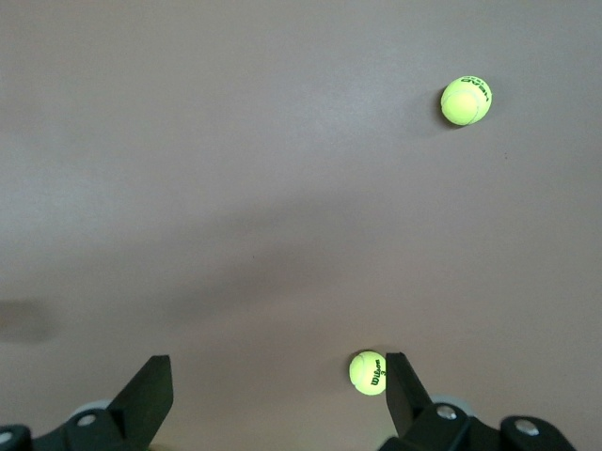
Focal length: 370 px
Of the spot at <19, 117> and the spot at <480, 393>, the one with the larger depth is the spot at <480, 393>.
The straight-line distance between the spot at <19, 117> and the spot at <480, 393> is 91 centimeters.
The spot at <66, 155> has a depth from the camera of 58 centimeters.
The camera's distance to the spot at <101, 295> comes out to 63 centimeters.
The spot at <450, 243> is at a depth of 60 centimeters.
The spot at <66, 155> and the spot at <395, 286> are 58 centimeters apart.
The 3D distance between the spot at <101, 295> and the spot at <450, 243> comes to 60 centimeters.
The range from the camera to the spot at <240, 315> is 63 centimeters.
